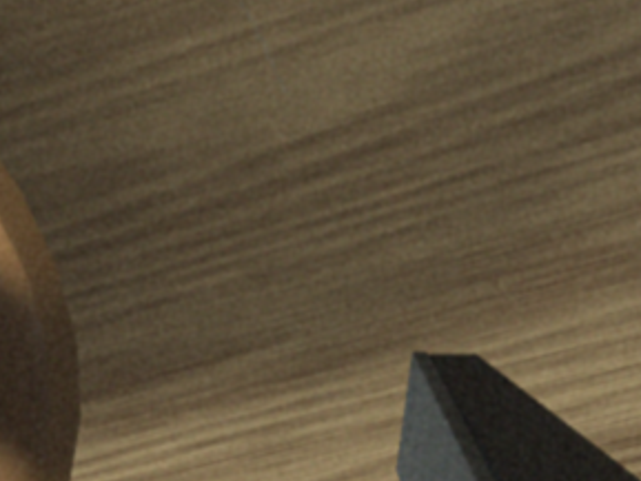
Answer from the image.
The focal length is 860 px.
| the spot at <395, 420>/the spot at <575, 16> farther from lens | The spot at <395, 420>. |
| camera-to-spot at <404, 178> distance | 11.1 centimetres. |
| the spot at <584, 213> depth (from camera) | 11.8 centimetres. |
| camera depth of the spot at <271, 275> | 11.4 centimetres. |
